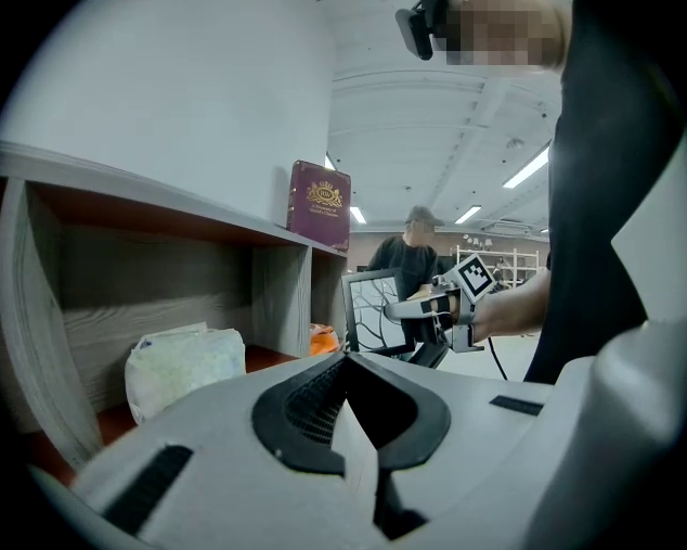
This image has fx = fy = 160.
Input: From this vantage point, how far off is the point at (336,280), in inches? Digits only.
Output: 20.7
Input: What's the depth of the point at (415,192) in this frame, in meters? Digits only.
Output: 3.246
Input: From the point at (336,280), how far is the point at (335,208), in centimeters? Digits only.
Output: 22.3
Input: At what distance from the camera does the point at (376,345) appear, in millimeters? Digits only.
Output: 263
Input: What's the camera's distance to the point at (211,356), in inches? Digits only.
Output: 5.1
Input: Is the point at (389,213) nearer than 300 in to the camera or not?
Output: Yep
